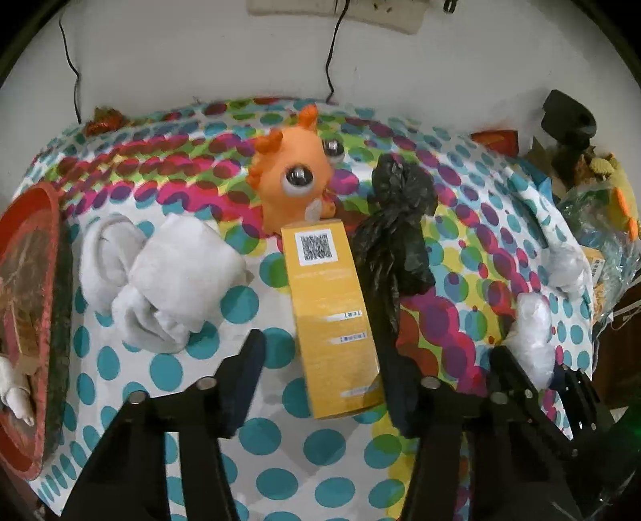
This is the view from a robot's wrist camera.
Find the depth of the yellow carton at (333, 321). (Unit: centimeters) The camera is 9.9 cm from the yellow carton at (333, 321).
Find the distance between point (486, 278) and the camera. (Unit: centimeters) Estimated at 17.6 cm.
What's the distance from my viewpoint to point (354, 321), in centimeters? About 9.9 cm.
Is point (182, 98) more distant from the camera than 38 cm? No
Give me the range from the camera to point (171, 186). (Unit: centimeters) Close to 17.5 cm.
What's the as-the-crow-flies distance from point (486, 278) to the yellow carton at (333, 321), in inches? Close to 6.2 in.
